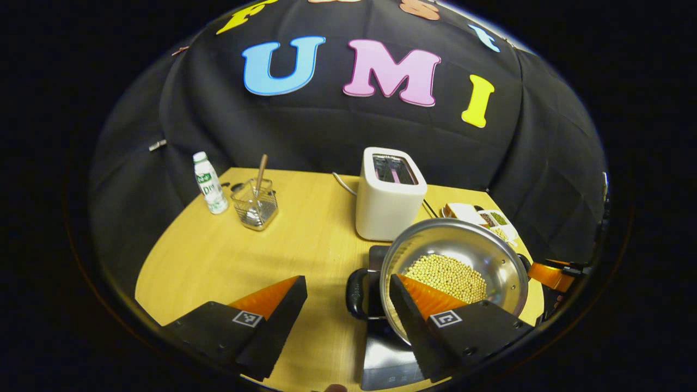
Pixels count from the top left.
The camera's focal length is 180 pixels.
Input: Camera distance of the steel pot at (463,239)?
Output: 0.278 m.
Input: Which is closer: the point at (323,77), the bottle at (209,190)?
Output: The bottle at (209,190).
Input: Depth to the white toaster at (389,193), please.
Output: 0.315 m.
